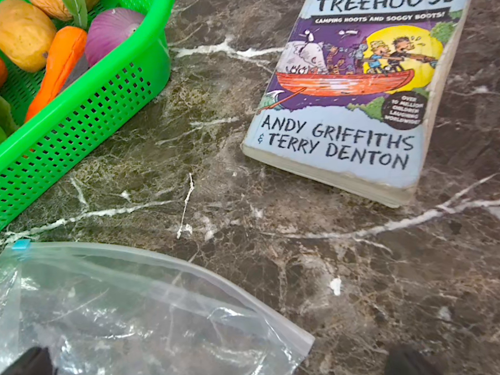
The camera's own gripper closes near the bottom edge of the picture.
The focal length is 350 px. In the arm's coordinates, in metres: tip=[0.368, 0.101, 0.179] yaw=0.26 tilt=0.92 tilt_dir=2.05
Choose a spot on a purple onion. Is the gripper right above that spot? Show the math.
Purple onion: pixel (117, 22)
Spot straight below the gripper: (277, 346)
Offset right in the picture: about -0.122 m
Offset up in the picture: about 0.254 m
Picture right, in the arm's axes = (cos(yaw), sin(yaw)) = (cos(0.26), sin(0.26)) = (0.966, 0.257)
Picture up, in the arm's axes = (-sin(yaw), cos(yaw)) = (-0.257, 0.966)
Move = offset right * picture right + offset up * picture up = -0.122 * (0.966, 0.257) + 0.254 * (-0.257, 0.966) = (-0.183, 0.214) m
Goal = tip + move = (0.368, 0.101) + (-0.183, 0.214) = (0.185, 0.315) m
Length of the move = sqrt((-0.183)^2 + 0.214^2) = 0.282 m
Lined up (within 0.02 m)? 0.282 >= 0.02, so no
